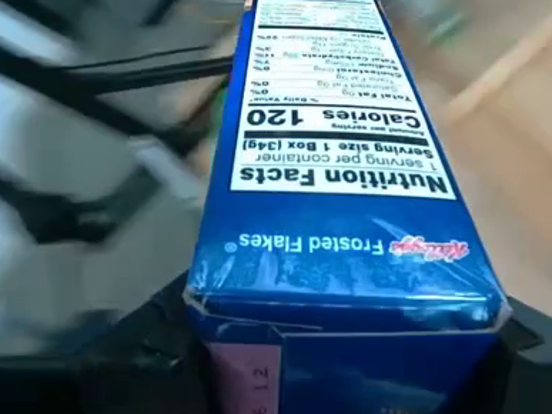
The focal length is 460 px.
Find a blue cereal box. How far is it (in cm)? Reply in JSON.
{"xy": [347, 306], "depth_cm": 6.0}
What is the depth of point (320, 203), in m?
0.074
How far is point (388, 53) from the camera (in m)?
0.117
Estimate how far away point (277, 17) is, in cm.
13.2
